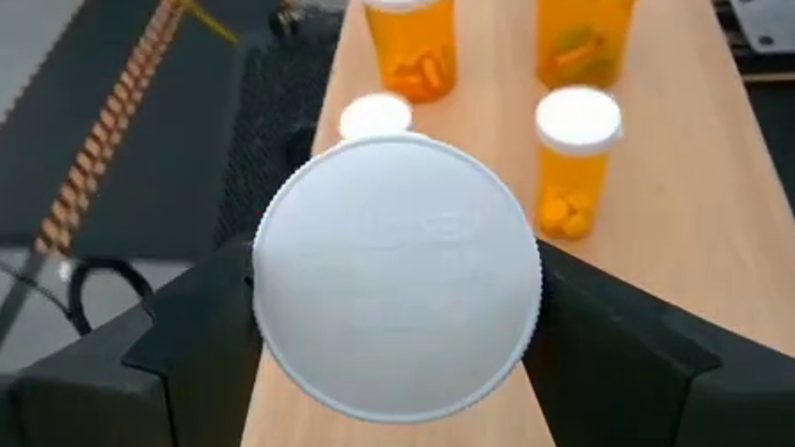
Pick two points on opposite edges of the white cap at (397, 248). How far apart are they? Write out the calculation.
Actual span: about 4.5 cm
Endpoints: (397, 135), (397, 421)
Apparent span = 421 - 135 = 286 px
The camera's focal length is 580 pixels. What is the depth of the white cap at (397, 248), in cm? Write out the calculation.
Distance from the camera = focal length * actual span / apparent span = 580 * 4.5 / 286 = 9.1 cm
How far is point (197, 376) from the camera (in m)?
0.070
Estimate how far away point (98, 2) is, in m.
2.549
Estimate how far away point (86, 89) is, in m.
2.140
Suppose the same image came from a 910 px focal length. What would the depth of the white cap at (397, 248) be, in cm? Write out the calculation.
Distance from the camera = focal length * actual span / apparent span = 910 * 4.5 / 286 = 14.3 cm
